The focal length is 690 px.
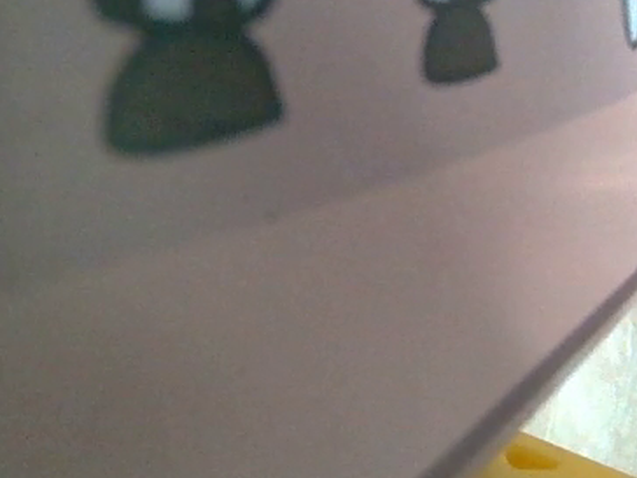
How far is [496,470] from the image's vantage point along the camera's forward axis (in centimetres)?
7.4

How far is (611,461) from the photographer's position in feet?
1.050

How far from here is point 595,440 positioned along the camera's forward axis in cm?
30.0

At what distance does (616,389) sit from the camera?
315mm

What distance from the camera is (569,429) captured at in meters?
0.275

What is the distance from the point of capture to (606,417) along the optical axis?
0.308m

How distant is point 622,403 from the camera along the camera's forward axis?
0.324m

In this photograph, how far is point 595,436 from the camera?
0.300m
